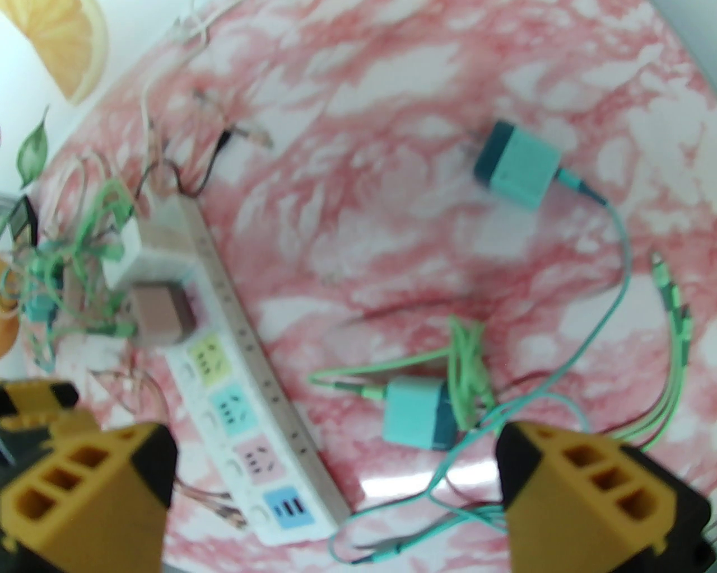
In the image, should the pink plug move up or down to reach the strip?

down

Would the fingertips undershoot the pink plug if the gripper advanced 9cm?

yes

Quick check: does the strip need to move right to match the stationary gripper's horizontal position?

yes

